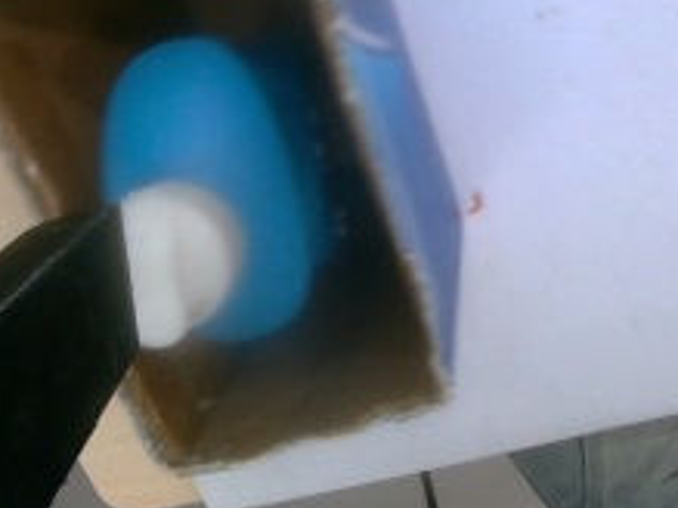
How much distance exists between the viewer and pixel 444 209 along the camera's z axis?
27.5 cm

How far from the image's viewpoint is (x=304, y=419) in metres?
0.212

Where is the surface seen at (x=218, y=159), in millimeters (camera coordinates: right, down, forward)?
(-30, -24, 169)

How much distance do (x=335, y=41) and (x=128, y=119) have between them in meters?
0.059

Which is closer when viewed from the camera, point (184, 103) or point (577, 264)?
point (184, 103)

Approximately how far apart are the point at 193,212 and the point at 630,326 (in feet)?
0.873

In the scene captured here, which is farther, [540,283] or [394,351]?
[540,283]

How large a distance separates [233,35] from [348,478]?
26.0 centimetres

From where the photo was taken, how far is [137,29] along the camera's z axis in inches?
10.28

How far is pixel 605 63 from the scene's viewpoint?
0.300m

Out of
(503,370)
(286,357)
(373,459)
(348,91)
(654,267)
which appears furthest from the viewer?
(373,459)

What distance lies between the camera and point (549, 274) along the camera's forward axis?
34.1 cm

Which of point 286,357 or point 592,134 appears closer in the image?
point 286,357

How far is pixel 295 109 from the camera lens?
0.194 meters

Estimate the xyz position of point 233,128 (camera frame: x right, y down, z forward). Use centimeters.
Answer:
(-2.7, -3.2, 17.1)

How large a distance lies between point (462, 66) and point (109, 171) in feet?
0.624

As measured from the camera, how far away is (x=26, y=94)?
0.190 m

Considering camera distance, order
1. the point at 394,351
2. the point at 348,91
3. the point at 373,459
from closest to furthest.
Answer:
1. the point at 348,91
2. the point at 394,351
3. the point at 373,459

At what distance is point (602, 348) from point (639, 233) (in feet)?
0.213

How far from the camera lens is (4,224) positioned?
39.8 cm

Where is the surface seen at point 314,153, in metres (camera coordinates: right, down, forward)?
(-0.007, -0.031, 0.204)

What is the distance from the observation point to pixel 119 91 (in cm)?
18.0

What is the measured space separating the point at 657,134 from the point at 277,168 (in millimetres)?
213
